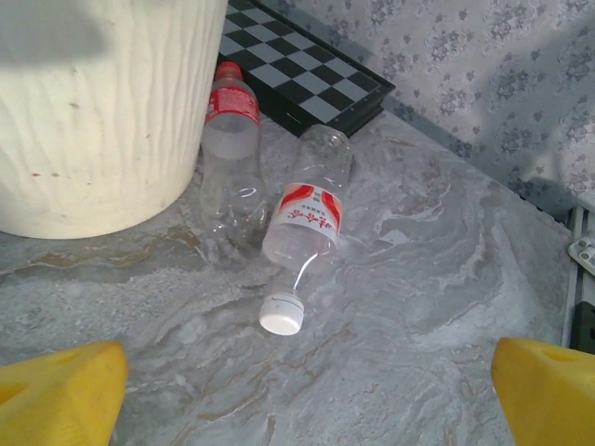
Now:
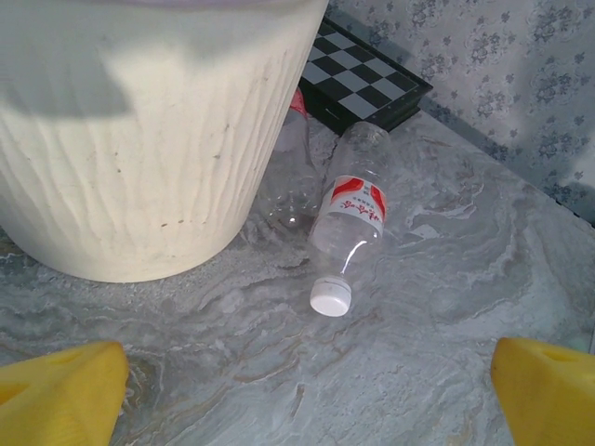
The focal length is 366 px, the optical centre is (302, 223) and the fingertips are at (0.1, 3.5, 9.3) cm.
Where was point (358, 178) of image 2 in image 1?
[308, 185]
